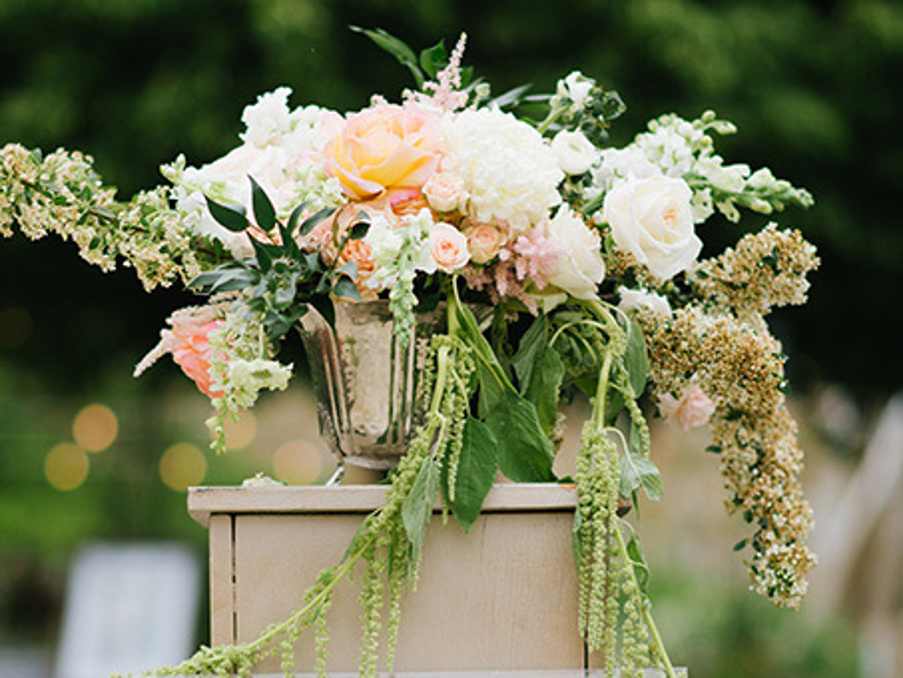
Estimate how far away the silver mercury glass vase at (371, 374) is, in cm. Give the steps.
Endpoints: (364, 301), (364, 470)
True span ≈ 23.9 cm
Span in the image = 470 − 301 = 169 px
Focal length ≈ 1820 px
Distance = focal length × true span ÷ span in the image = 1820 × 23.9 ÷ 169 = 257.4 cm
